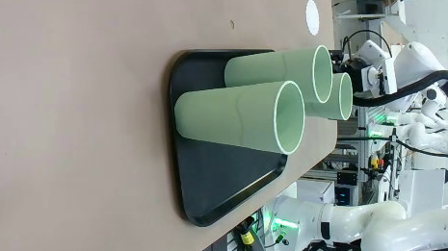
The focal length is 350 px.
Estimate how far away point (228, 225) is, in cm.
59.1
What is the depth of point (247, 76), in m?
0.525
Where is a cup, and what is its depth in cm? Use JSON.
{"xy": [306, 67], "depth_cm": 47.1}
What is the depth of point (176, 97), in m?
0.464
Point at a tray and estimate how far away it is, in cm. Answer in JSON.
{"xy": [218, 175], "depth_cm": 55.2}
